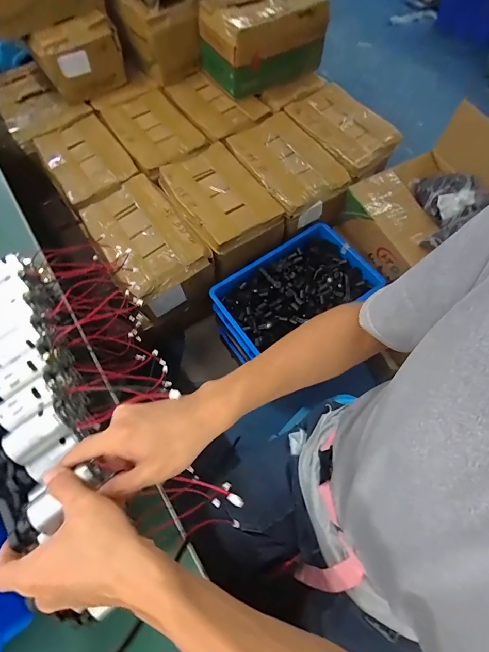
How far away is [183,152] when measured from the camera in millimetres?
1036

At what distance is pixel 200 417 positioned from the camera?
11.99 inches

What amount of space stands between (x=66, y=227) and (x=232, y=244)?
2.239 ft

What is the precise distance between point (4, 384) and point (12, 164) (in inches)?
42.30

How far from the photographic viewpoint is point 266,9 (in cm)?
100.4

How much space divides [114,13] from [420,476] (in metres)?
1.517

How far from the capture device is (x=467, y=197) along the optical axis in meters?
0.897

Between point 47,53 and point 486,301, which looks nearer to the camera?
point 486,301

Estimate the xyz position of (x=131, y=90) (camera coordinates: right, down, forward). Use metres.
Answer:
(-0.368, -0.770, 1.116)

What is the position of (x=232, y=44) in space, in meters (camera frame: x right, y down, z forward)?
(-0.034, -0.789, 0.963)

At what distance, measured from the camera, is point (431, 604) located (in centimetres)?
27.9

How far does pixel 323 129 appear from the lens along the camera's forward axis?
1054 millimetres

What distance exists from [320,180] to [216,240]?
370mm

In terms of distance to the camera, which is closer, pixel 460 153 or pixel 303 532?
pixel 303 532

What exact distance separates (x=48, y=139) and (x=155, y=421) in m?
1.190

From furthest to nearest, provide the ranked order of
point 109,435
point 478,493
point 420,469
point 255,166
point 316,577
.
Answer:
1. point 255,166
2. point 316,577
3. point 109,435
4. point 420,469
5. point 478,493

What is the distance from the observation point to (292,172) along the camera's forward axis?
102.8 cm

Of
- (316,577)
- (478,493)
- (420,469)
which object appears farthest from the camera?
(316,577)

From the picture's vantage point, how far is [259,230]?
0.942 meters

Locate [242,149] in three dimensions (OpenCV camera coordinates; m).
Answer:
(-0.005, -0.530, 1.033)

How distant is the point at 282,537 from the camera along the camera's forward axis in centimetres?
54.4

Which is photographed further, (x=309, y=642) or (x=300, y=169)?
(x=300, y=169)

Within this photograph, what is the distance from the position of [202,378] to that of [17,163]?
948mm
